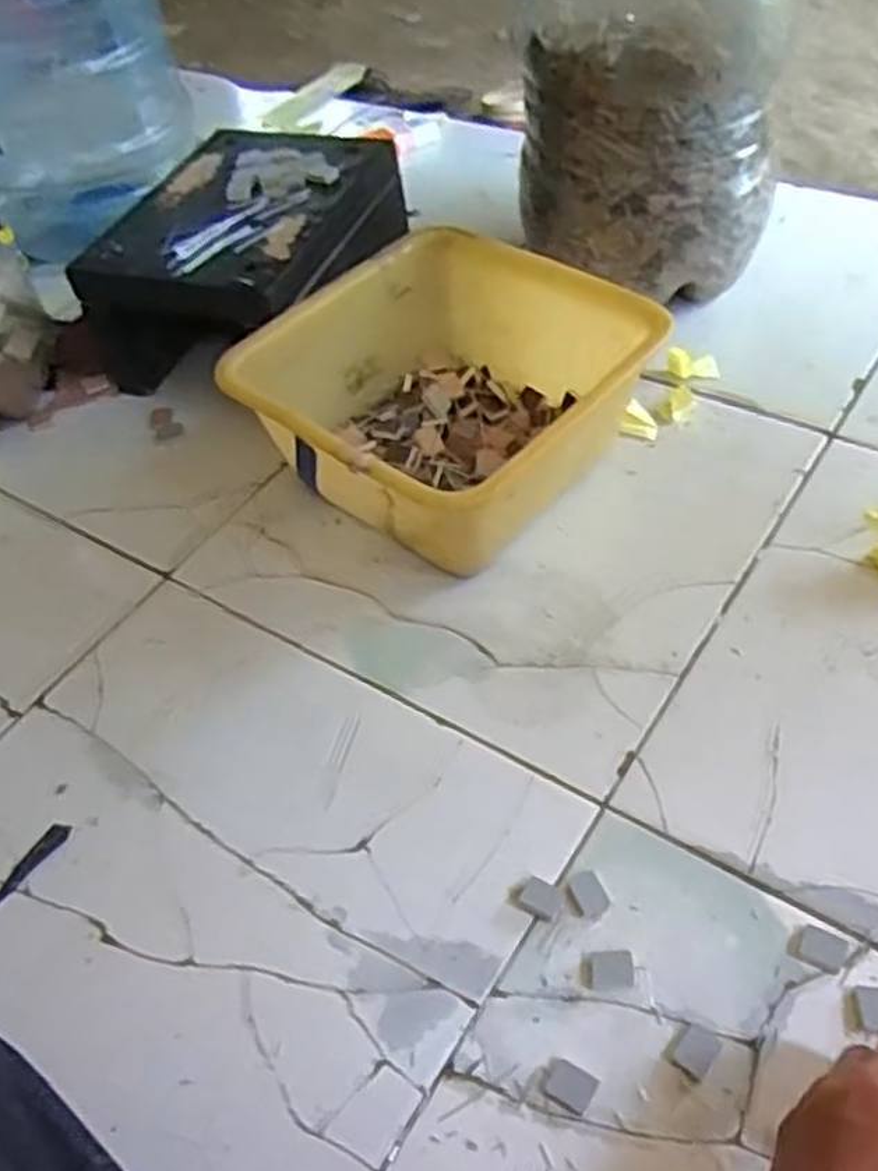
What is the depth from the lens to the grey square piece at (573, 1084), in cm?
50.3
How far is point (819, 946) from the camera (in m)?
0.532
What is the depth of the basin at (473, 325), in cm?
76.7
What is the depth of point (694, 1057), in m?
0.505
